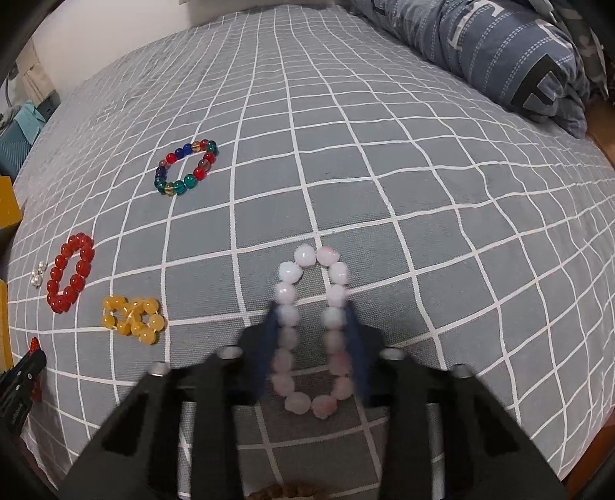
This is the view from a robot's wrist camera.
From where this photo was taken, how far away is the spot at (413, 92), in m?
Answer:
Roughly 0.230 meters from the viewpoint.
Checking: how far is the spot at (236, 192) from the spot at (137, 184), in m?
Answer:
About 0.113 meters.
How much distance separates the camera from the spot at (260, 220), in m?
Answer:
I'd estimate 0.142 meters.
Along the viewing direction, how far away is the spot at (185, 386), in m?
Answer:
That's 0.063 meters.
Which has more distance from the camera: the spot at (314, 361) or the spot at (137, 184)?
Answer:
It's the spot at (137, 184).
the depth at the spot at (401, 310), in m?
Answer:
The camera is 0.116 meters from the spot at (401, 310).
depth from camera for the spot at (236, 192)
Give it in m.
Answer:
Roughly 0.153 meters.
